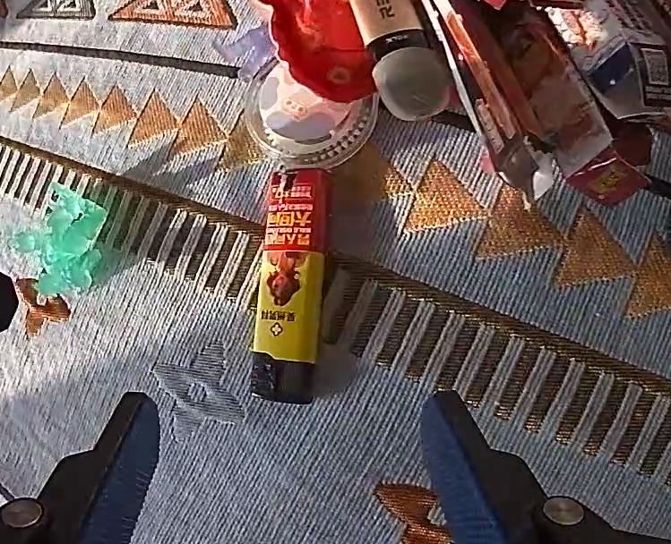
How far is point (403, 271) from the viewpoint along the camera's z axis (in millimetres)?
184

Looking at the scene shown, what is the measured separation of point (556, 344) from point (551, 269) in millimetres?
23

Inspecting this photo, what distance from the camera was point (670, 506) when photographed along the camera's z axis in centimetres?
14.2

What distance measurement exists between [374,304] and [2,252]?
0.202 m

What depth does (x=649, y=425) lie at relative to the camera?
14.9 cm

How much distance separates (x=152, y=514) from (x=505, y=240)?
0.560ft

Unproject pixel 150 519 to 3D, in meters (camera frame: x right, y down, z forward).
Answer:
(-0.073, 0.102, 0.201)

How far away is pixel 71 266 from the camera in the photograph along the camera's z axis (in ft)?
0.696

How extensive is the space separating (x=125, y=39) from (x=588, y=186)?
0.224 metres

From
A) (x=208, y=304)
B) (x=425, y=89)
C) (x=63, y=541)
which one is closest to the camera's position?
(x=63, y=541)

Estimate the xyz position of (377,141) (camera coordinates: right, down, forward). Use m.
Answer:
(0.015, -0.046, 0.194)

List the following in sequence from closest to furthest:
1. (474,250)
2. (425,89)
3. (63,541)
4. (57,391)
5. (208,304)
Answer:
(63,541), (425,89), (474,250), (208,304), (57,391)

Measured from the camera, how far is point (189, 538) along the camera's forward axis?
0.635 feet

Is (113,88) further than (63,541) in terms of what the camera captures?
Yes

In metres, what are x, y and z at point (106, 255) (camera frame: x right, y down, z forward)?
(-0.100, -0.007, 0.229)

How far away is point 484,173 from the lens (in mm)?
179

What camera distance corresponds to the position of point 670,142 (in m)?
0.159

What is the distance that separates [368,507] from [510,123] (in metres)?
0.128

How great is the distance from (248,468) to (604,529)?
0.472ft

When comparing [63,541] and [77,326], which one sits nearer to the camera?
[63,541]

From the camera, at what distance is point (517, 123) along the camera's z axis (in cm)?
12.9

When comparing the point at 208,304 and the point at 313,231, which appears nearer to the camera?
the point at 313,231

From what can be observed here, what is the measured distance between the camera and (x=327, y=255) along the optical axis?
194 mm
